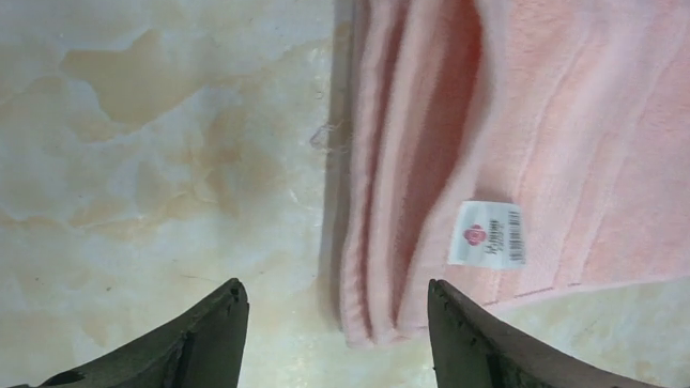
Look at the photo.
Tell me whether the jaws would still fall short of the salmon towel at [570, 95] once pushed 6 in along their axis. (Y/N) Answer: N
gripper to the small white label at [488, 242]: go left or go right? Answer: right
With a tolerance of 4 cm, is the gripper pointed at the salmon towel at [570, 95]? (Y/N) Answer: N
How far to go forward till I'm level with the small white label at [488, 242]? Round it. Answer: 0.05 m
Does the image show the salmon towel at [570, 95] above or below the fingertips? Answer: above
